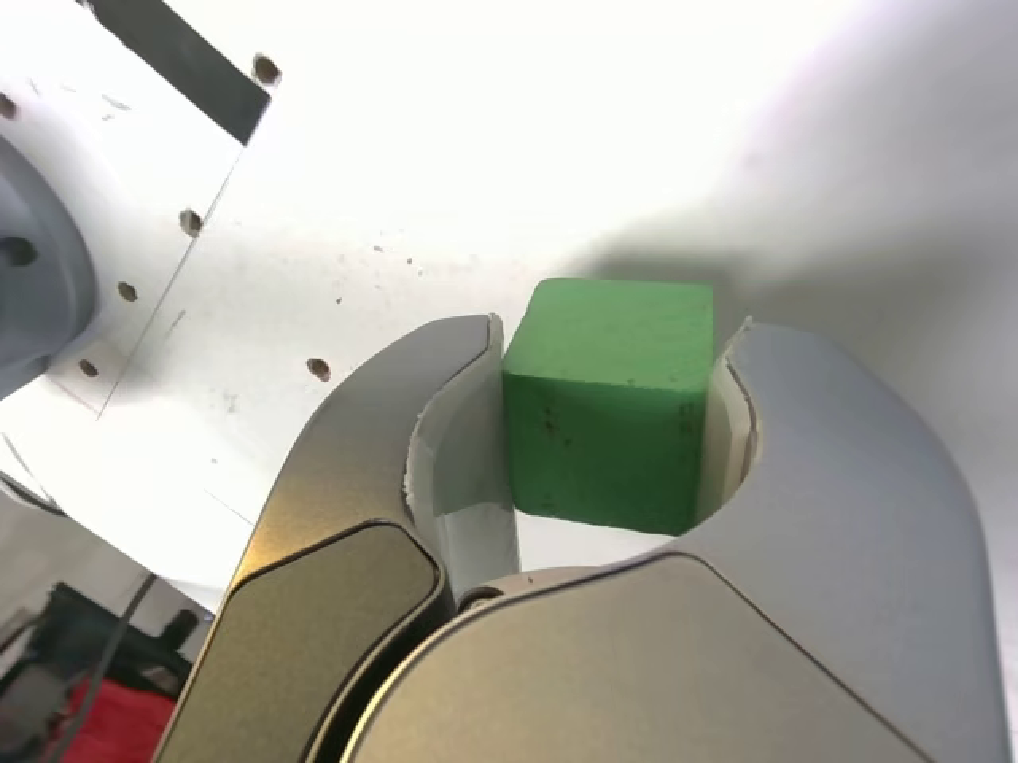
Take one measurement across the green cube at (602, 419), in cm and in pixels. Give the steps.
Actual size: about 5.2 cm
Edges: (591, 523), (617, 280)
Apparent size = sqrt((617 - 591)^2 + (523 - 280)^2) = 244 px
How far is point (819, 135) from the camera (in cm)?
15.1
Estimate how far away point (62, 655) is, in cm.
131.5
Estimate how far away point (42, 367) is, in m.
0.275
